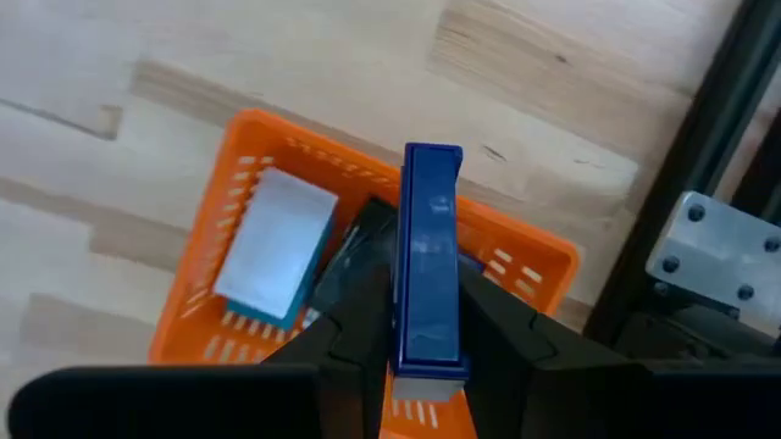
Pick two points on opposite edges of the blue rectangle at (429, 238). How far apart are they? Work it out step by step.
Real size ≈ 5.7 cm
Opposite edges: (429, 144), (429, 377)
Size in the image = 377 − 144 = 233 px
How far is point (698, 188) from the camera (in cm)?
21.8
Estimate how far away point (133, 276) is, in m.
0.21
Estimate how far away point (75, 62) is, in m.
0.18
